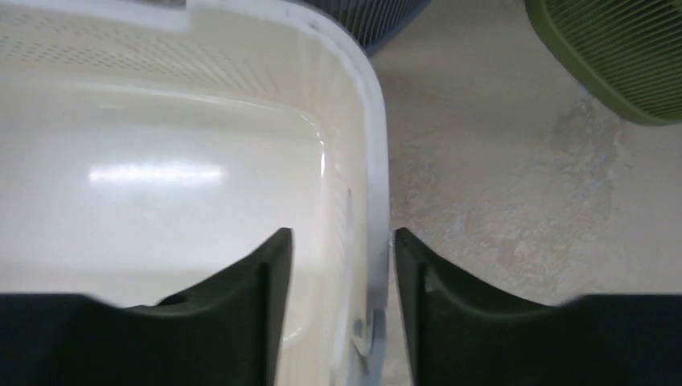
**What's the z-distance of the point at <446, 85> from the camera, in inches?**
Estimated at 13.0 in.

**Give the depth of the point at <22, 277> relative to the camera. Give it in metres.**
Around 0.317 m.

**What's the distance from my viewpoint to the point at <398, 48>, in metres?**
Close to 0.323 m.

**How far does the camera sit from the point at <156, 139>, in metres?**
Maybe 0.314 m.

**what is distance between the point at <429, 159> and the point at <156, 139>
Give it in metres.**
~0.255 m

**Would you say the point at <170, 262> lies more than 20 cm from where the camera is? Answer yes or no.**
Yes.

